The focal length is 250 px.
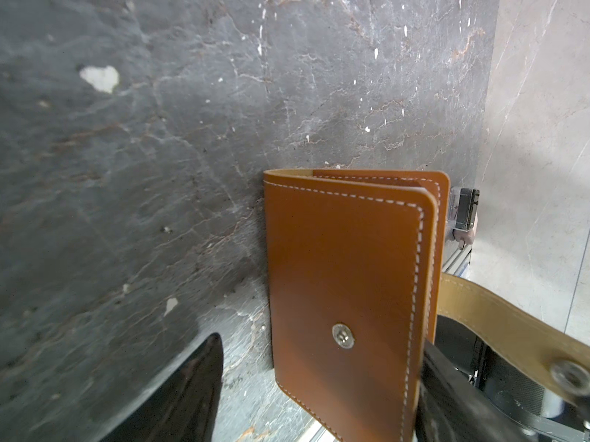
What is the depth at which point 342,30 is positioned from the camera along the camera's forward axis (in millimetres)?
134

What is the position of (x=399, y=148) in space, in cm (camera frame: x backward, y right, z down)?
(-20.8, 9.2, -6.0)

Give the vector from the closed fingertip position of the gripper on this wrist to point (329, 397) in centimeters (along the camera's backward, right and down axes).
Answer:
(-1.3, 0.8, 2.4)

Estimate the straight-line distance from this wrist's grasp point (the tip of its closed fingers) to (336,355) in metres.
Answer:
0.011

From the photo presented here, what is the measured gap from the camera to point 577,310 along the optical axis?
0.434 m

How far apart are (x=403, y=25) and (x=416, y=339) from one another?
0.210 m

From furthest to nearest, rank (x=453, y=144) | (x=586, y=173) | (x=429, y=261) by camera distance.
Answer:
(x=586, y=173) > (x=453, y=144) > (x=429, y=261)

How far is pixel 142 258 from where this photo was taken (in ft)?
0.292

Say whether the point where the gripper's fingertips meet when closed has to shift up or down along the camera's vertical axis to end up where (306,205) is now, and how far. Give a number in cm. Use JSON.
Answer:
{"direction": "up", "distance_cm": 5.2}

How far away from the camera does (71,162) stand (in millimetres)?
72

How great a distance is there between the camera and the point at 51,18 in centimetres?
6.4

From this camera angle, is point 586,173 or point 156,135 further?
point 586,173

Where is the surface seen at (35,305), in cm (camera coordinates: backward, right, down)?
(-7.4, -6.9, 2.1)

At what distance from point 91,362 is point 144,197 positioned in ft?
0.165

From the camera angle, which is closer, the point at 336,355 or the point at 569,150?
the point at 336,355

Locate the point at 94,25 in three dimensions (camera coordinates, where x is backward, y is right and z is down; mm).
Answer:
(-70, -54, -50)

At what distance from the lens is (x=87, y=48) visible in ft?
0.229

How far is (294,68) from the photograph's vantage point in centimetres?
11.7

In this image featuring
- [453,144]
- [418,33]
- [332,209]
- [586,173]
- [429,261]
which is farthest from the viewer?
[586,173]

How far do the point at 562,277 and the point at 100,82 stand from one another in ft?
2.263

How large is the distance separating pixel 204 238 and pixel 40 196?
0.046 meters

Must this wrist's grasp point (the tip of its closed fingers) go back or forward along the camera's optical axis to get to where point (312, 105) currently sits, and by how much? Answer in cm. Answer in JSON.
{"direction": "forward", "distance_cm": 3.3}

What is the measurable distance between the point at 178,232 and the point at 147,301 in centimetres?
2.4

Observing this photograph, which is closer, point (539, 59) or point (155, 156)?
point (155, 156)

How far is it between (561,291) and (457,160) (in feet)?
1.182

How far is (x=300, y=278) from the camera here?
0.351ft

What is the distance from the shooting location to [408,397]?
0.078 meters
